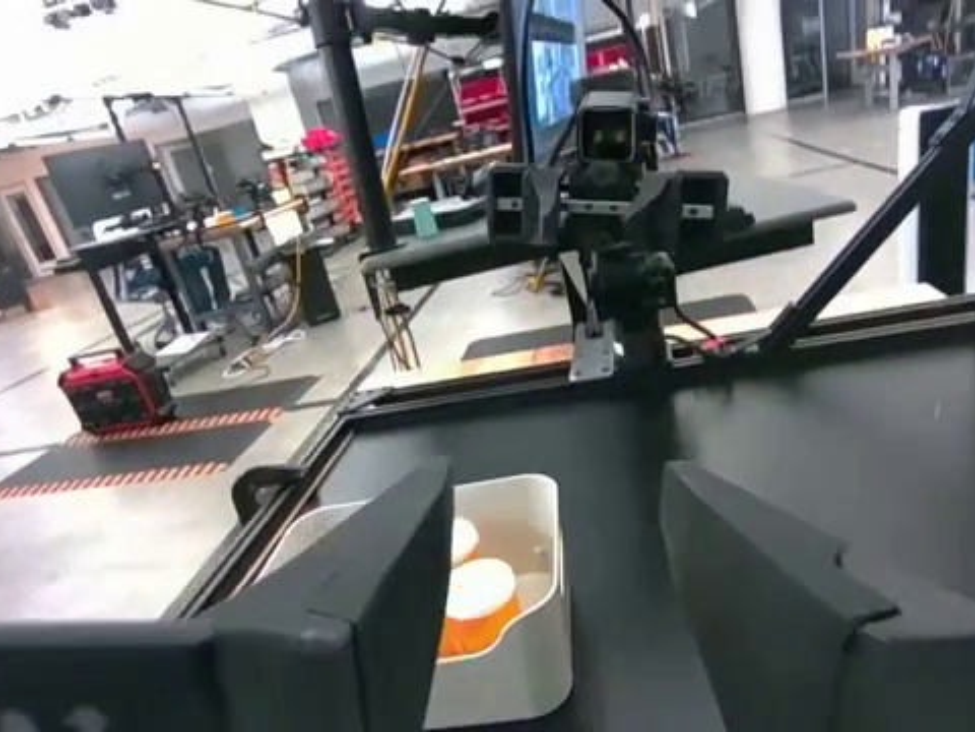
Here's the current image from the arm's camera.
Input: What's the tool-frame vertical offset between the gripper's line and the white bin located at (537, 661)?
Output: Nudge it 21.4 cm down.
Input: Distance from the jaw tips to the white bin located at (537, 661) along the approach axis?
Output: 18.4 cm.
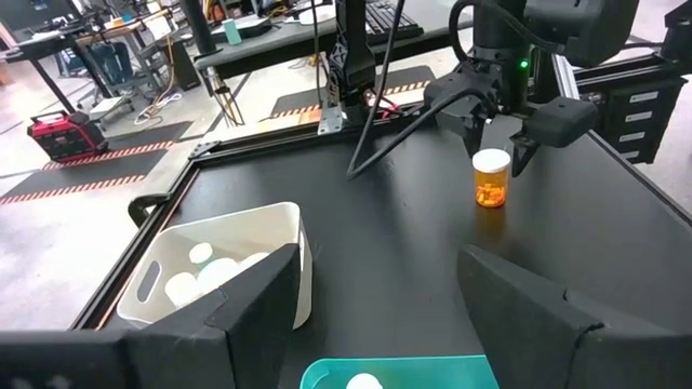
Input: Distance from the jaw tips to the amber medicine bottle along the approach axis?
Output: 33.2 cm.
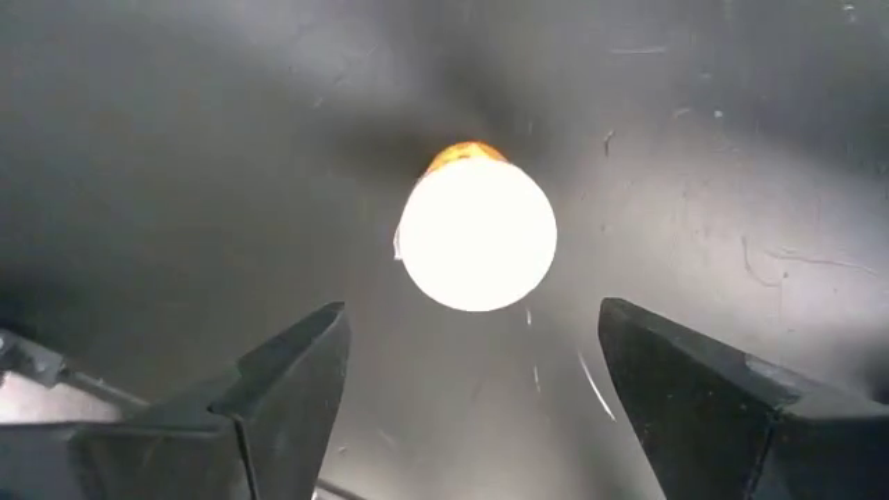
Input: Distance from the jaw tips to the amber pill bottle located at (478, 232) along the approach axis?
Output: 2.3 cm.
